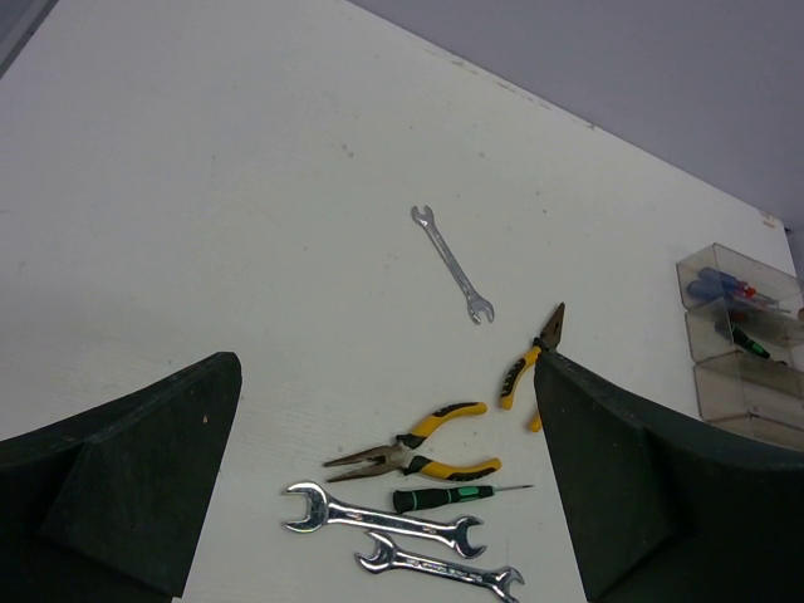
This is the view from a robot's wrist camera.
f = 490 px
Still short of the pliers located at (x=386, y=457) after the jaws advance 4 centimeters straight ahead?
yep
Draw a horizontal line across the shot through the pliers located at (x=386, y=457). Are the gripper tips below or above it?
In the shot, the gripper tips are above the pliers located at (x=386, y=457).
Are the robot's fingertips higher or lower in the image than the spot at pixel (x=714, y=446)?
In the image, the robot's fingertips appear higher than the spot at pixel (x=714, y=446).
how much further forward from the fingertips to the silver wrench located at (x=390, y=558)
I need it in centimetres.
I'd say 1 centimeter.
